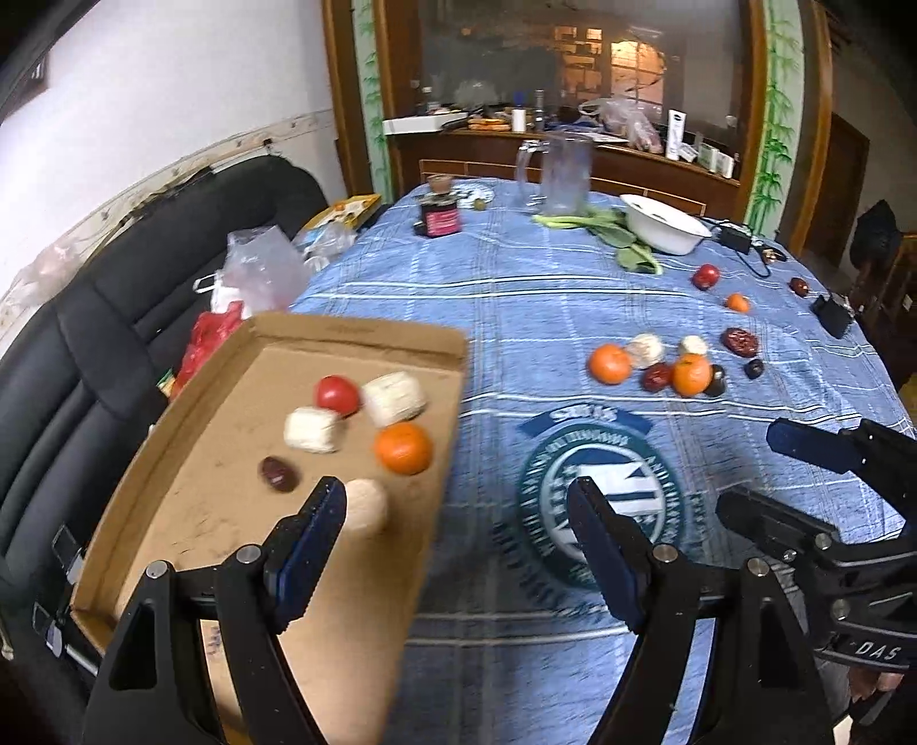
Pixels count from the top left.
Query: Should someone behind the camera, looking the same way, grab the dark red date with their right or left hand to avoid reaching across their body?
A) left B) right
Result: A) left
Query: Would the dark red date be cut away before the middle if you cropped the photo bit by bit from its left side?
A) yes B) no
Result: A) yes
Query: Suppose the dark jar and the red tomato at (337, 394) traded spots. Would the dark jar then be farther from the camera than the red tomato at (337, 394)?
A) no B) yes
Result: A) no
Query: At a constant speed, which of the dark jar or the tangerine at (403, 449) would the camera reach later if heading straight for it?
A) the tangerine B) the dark jar
Result: B) the dark jar
